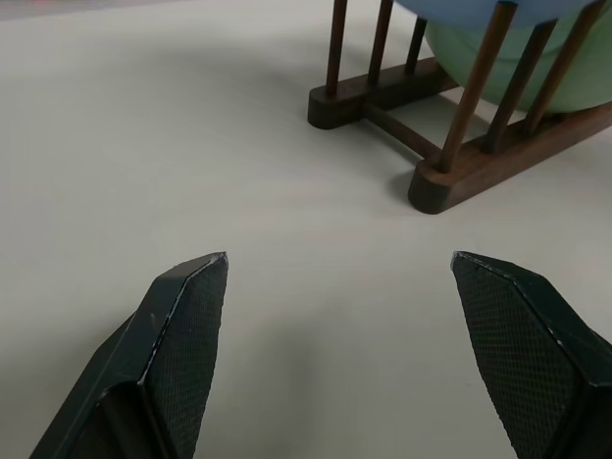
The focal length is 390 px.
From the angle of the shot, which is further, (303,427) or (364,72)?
(364,72)

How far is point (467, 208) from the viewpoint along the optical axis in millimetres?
206

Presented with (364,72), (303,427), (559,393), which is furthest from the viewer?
(364,72)

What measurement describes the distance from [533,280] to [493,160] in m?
0.150

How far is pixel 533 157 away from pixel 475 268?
0.177 m

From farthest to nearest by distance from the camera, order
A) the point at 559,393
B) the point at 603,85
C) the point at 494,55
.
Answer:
the point at 603,85
the point at 494,55
the point at 559,393

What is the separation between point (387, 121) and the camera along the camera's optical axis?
0.239m

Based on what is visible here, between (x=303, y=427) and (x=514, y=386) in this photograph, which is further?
(x=303, y=427)

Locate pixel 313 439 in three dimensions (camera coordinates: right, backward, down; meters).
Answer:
(0.002, -0.108, 0.059)

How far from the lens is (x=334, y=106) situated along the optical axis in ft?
0.800

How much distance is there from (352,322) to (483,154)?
0.416 feet

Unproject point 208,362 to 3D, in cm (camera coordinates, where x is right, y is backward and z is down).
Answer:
(-2.1, -8.3, 2.9)

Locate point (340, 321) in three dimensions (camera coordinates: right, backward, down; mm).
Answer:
(13, -142, 34)

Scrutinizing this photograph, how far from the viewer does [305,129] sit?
248mm

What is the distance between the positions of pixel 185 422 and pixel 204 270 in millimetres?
31

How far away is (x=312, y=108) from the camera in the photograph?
247 mm

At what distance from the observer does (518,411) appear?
0.072m

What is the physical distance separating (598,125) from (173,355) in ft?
1.020

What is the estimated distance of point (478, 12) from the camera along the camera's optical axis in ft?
0.534

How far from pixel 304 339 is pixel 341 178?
4.17 inches

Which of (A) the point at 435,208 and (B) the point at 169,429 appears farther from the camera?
(A) the point at 435,208

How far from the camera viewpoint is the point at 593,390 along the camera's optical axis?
0.056m

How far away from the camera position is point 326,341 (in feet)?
0.445
